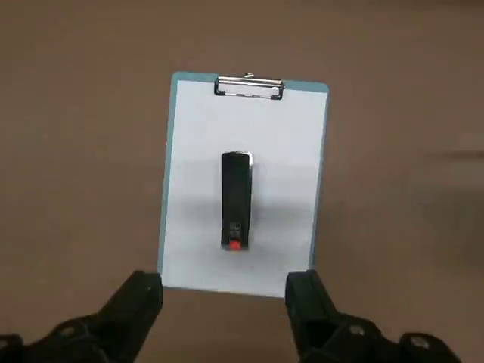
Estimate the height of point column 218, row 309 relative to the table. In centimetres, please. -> 0.0
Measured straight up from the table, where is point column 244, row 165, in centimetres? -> 9.0
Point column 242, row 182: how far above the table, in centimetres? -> 8.3
